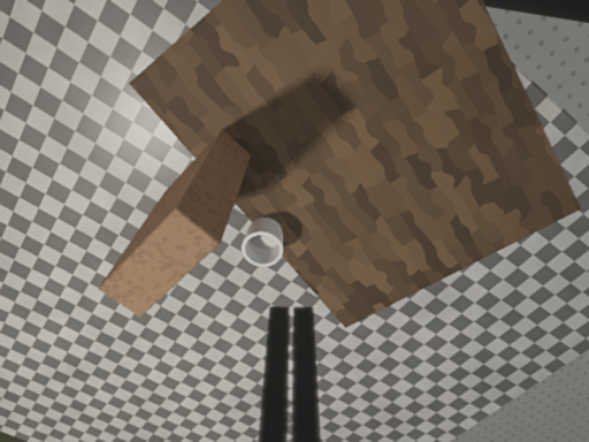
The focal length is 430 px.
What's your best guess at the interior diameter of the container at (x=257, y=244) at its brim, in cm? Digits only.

2.8

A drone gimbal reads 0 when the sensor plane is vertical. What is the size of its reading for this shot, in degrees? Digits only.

61

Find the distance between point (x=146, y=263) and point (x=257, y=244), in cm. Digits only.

14.5

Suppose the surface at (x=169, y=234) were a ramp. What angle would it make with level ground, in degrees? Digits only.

0

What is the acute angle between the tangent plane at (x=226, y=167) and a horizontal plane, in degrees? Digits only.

90

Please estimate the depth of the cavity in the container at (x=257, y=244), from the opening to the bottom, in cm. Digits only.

2.1

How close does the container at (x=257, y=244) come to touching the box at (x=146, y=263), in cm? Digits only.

3.9

